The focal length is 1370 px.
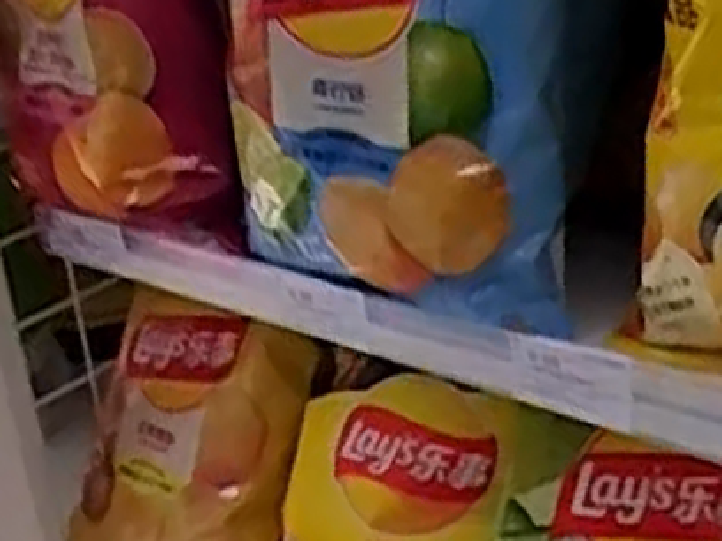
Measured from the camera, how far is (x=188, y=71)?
0.59 m

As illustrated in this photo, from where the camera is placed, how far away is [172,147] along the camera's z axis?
1.967ft

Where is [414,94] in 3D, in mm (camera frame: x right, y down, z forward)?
(19, -63, 492)

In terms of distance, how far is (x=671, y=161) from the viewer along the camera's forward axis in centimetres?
47.0

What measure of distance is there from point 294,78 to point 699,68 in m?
0.15

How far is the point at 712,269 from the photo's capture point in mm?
459

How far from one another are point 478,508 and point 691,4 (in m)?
0.28

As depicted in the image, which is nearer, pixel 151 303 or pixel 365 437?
pixel 365 437

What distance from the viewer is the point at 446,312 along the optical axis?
1.723ft

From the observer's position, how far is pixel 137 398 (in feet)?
2.53

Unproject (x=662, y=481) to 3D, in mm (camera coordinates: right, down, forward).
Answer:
(127, 89, 571)

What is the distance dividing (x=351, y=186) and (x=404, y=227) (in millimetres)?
26

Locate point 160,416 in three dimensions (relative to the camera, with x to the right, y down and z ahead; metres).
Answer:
(-0.109, 0.080, 0.753)

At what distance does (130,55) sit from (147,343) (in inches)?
8.82

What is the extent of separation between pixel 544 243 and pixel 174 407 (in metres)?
0.30

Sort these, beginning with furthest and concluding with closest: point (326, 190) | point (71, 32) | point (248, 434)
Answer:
point (248, 434)
point (71, 32)
point (326, 190)

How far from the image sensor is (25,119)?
0.65 m

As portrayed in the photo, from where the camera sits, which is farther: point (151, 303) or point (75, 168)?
point (151, 303)

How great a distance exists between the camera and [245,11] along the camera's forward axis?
52.9cm

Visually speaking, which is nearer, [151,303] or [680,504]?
[680,504]

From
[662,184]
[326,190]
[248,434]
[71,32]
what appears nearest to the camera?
[662,184]

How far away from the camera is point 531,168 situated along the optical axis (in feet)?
1.62

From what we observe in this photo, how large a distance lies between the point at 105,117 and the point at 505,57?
0.21 m
